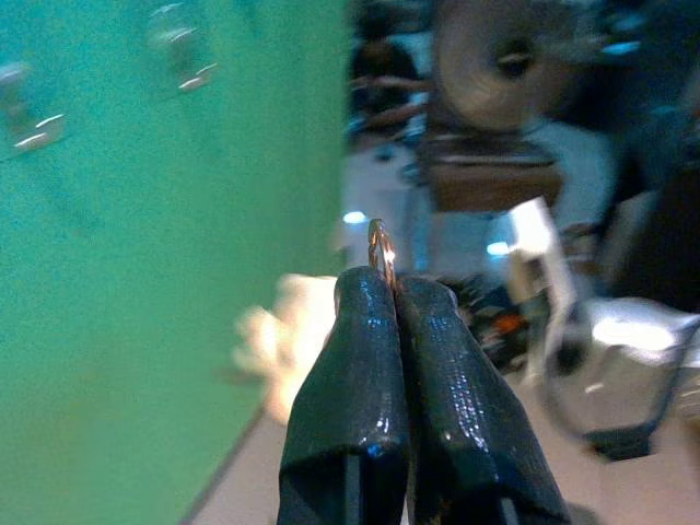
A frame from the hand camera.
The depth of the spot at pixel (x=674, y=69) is 85.8 centimetres.
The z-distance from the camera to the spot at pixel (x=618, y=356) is 24.3 centimetres.
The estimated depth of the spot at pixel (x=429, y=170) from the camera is 100.7 centimetres.
